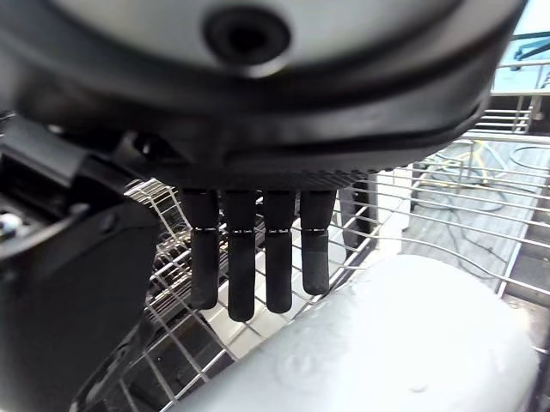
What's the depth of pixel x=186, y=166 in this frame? Approx. 68 mm
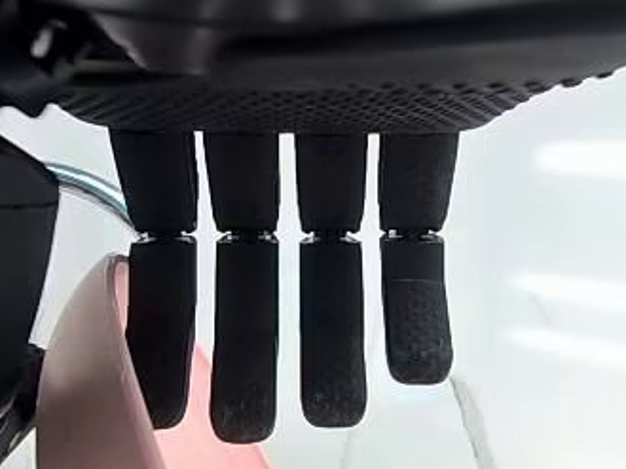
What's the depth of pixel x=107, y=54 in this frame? Approx. 62 mm
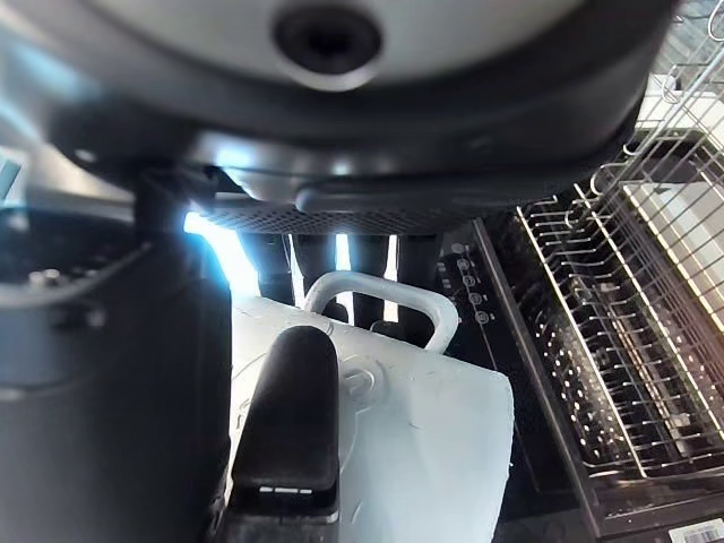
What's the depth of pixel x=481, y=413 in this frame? Approx. 103 mm
